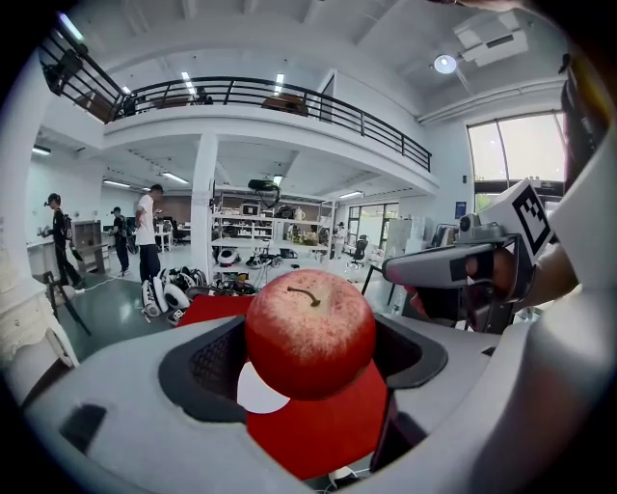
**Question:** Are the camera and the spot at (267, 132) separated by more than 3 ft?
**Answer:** Yes

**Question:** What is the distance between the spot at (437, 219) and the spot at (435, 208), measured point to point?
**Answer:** Roughly 1.1 ft

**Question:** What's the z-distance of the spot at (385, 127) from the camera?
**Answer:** Roughly 8.8 ft

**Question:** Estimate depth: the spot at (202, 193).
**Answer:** Roughly 5.7 ft

